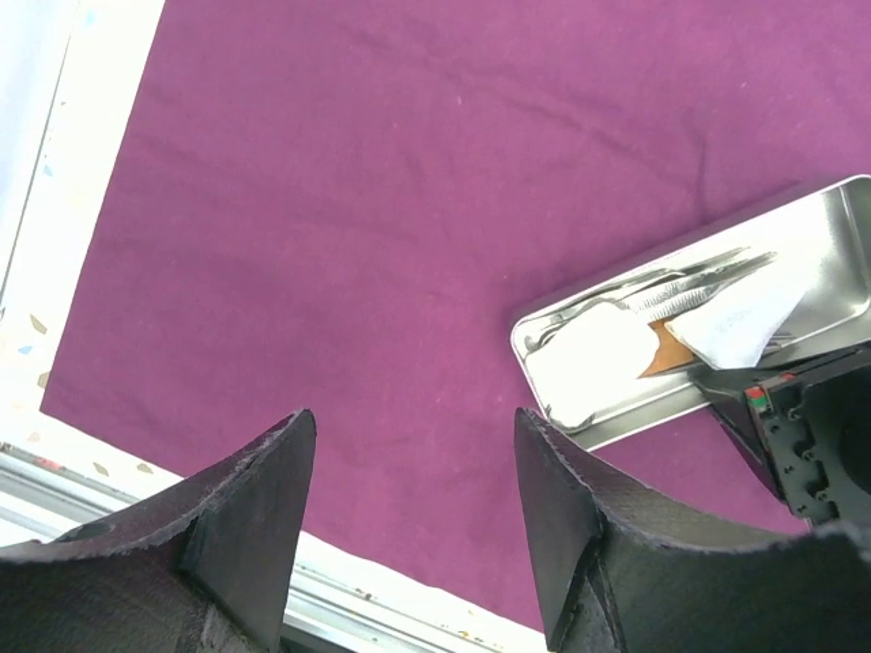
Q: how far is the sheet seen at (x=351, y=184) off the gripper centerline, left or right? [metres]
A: left by 0.046
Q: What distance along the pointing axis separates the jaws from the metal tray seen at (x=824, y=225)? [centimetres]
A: 16.4
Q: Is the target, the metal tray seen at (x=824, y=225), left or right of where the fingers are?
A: right
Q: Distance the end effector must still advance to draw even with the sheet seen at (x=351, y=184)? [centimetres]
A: 19.9
